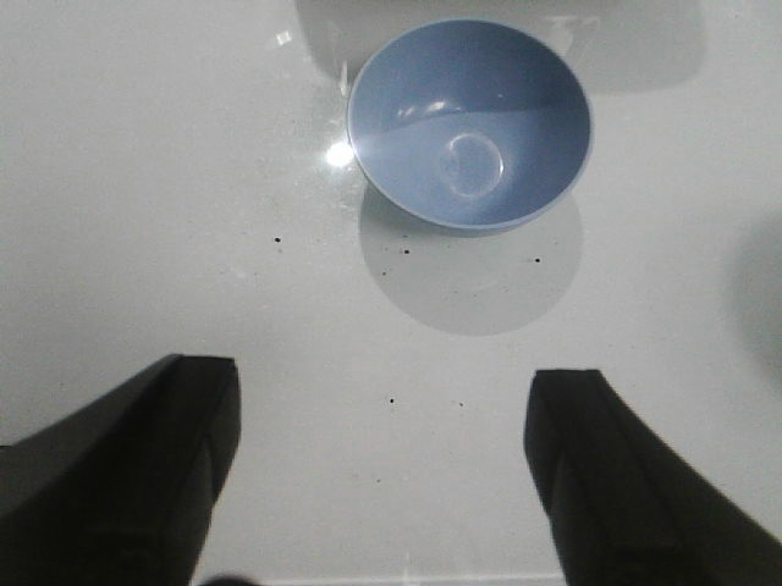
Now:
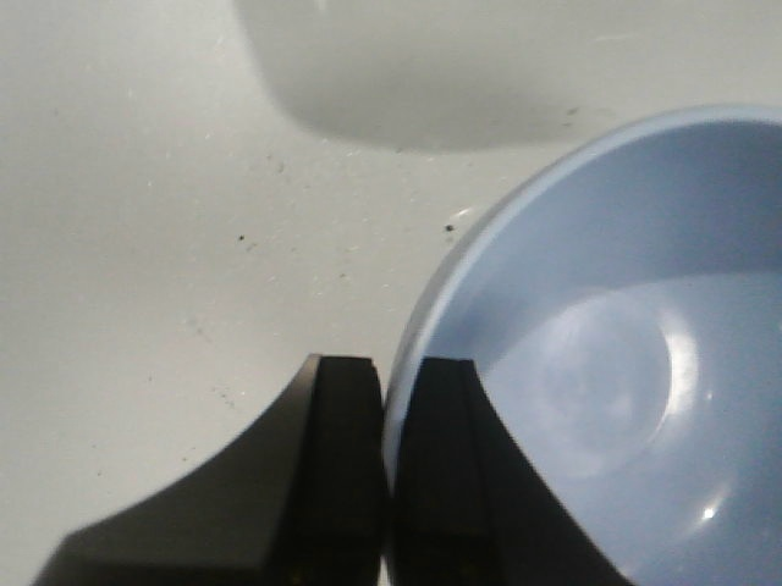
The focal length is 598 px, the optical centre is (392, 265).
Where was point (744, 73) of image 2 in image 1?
[573, 57]
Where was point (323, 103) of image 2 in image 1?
[352, 58]
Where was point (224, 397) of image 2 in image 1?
[277, 202]
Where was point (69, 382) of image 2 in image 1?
[187, 188]
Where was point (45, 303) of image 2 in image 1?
[182, 146]
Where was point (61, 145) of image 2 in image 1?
[207, 70]
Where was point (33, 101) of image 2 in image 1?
[197, 49]
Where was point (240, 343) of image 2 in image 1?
[291, 174]
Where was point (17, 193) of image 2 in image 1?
[178, 91]
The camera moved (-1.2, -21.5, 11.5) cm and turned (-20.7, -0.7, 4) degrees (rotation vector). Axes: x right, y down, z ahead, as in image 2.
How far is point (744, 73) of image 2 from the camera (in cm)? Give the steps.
Match in image 1: (573, 57)
Lens distortion: small
Corrected for the turn = (573, 57) rotated by (20.7, 0.7, -4) degrees = (598, -253)
Parallax in y = -253 - 73 = -326 px
Pixels from centre = -253 - 265 = -518 px
Depth = (focal length × move down - pixels from centre × move ahead) / parallax = (598 × (-21.5) - (-518) × 11.5) / (-326) = (-12857 - (-5957)) / (-326) = -6900 / (-326) = 21.2 cm
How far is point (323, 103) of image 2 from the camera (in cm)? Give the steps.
Match in image 1: (352, 58)
Lens distortion: small
Corrected for the turn = (352, 58) rotated by (20.7, 0.7, -4) degrees = (325, -228)
Parallax in y = -228 - 103 = -331 px
Pixels from centre = -228 - 265 = -493 px
Depth = (focal length × move down - pixels from centre × move ahead) / parallax = (598 × (-21.5) - (-493) × 11.5) / (-331) = (-12857 - (-5669.5)) / (-331) = -7187.5 / (-331) = 21.7 cm
